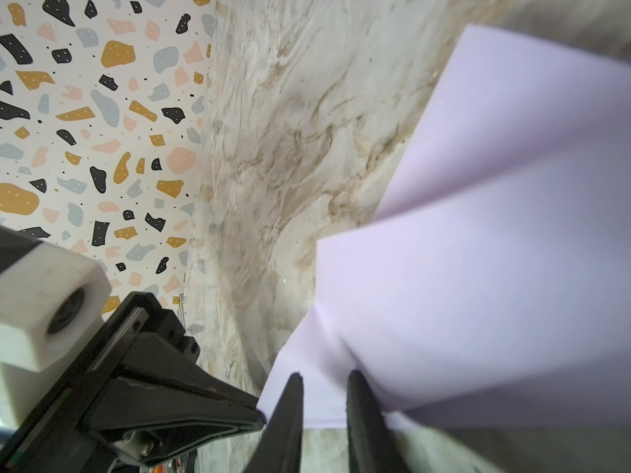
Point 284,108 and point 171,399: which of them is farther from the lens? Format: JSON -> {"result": "point 284,108"}
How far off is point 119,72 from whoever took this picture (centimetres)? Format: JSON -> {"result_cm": 54.3}
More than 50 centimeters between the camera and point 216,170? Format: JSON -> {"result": false}
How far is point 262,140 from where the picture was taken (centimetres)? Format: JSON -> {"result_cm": 21.5}
